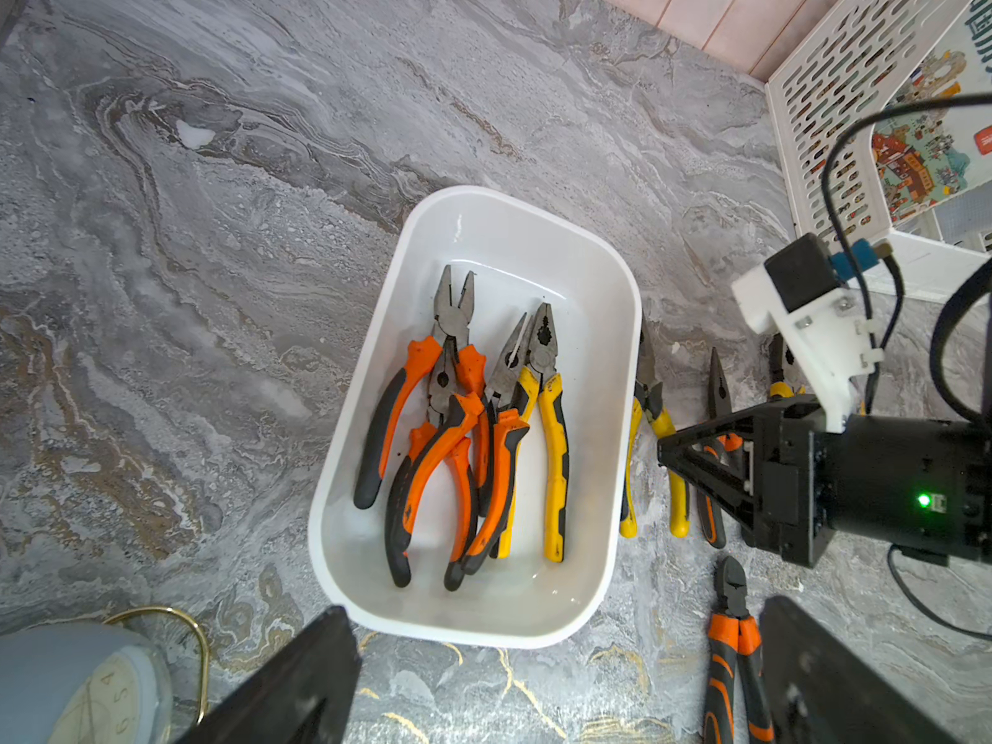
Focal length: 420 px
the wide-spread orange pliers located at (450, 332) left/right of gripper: Left
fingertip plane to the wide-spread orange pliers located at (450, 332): 20.2 cm
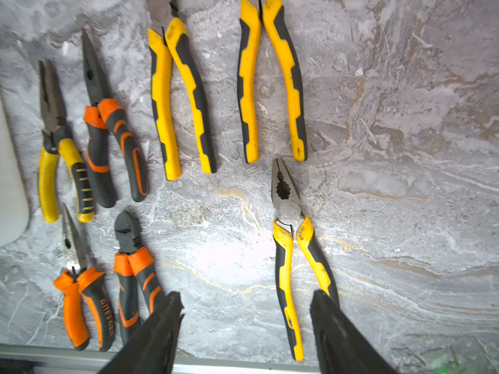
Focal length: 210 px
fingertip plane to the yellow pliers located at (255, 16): 14.0 cm
